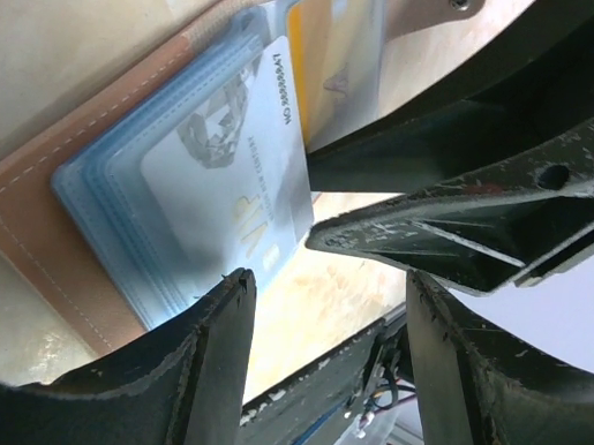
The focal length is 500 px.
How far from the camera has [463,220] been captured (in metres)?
0.170

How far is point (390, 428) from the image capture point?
85.2cm

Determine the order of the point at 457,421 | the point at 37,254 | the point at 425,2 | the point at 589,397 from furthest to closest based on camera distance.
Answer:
the point at 425,2 > the point at 37,254 > the point at 457,421 > the point at 589,397

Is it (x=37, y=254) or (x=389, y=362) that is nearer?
(x=37, y=254)

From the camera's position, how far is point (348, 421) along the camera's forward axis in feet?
1.540

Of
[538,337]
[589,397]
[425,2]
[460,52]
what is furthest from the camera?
[538,337]

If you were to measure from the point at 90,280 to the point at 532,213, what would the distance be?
0.471 feet

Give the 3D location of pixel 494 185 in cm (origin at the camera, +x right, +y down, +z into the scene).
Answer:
(6.1, -1.2, 15.0)

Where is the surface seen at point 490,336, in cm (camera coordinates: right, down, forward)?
(3.6, 2.1, 8.9)

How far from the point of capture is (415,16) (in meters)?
0.229

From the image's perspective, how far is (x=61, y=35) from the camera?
0.094 metres

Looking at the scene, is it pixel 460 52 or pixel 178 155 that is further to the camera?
pixel 460 52

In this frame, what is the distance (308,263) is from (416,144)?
9.2 centimetres

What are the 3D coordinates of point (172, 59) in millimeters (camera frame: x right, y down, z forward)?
(-29, -39, 119)

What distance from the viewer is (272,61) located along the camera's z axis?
0.434 ft

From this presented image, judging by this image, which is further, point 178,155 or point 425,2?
point 425,2

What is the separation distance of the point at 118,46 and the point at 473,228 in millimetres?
126

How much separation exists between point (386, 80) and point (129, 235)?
16.8 centimetres

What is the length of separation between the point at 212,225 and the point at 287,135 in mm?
38

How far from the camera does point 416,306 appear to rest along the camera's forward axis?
124 mm

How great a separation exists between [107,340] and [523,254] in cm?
14.0

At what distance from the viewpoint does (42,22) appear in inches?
3.56

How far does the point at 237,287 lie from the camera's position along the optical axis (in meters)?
0.122
